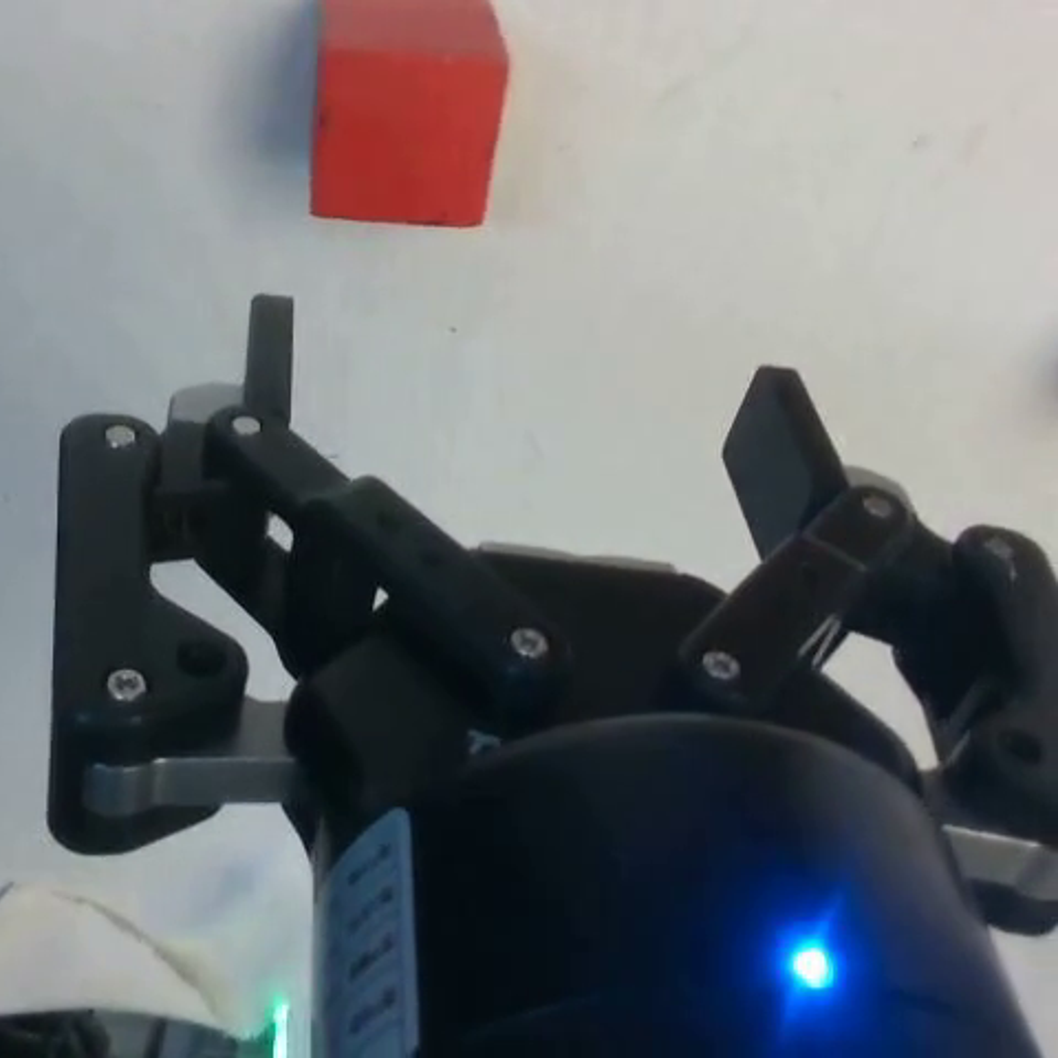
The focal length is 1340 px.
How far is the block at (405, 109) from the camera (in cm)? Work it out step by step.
Physical span: about 5.0 cm
Endpoints: (317, 104), (502, 115)
Span in pixels = sqrt((502 - 317)^2 + (115 - 104)^2) = 185 px
Distance from the camera = focal length * physical span / span in pixels = 1340 * 5.0 / 185 = 36.2 cm
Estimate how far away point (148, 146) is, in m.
0.419
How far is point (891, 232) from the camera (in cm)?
44.3
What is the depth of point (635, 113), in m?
0.416
